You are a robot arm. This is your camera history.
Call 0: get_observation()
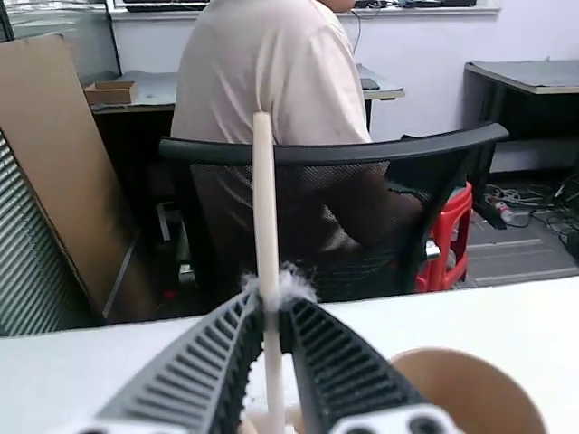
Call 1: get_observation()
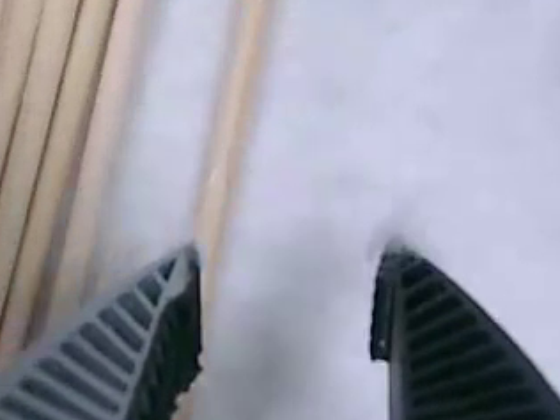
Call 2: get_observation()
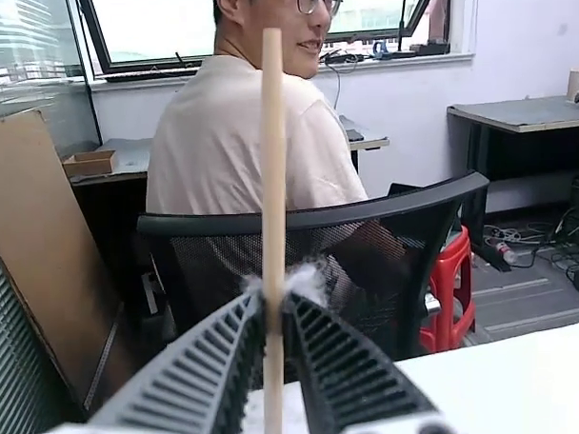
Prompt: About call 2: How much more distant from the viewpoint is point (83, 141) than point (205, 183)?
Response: ~1.06 m

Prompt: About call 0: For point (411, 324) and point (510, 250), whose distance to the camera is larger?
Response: Point (510, 250)

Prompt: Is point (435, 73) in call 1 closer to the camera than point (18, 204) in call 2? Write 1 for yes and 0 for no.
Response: 1

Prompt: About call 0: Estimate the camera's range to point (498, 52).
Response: ~2.10 m

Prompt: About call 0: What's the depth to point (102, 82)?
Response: ~1.62 m

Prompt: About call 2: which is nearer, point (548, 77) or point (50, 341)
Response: Point (50, 341)

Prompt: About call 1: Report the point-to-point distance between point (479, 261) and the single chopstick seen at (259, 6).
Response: ~0.06 m

